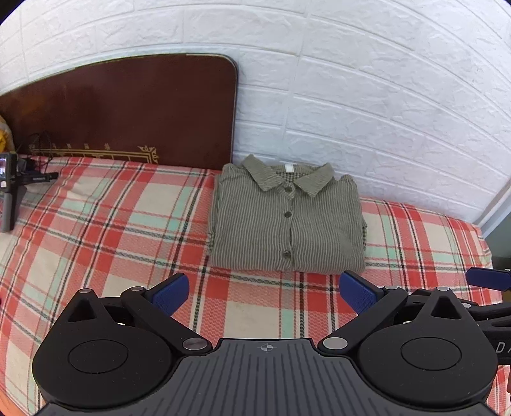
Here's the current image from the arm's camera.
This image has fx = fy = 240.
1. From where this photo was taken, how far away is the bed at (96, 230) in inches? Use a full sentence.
The picture puts the bed at (96, 230) at a depth of 14.2 inches.
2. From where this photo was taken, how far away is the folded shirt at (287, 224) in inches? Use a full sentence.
The picture puts the folded shirt at (287, 224) at a depth of 14.2 inches.
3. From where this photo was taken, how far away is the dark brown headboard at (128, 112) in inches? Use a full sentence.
The picture puts the dark brown headboard at (128, 112) at a depth of 15.6 inches.
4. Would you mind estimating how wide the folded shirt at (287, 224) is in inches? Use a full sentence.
From the image, the width of the folded shirt at (287, 224) is estimated at 10.1 inches.
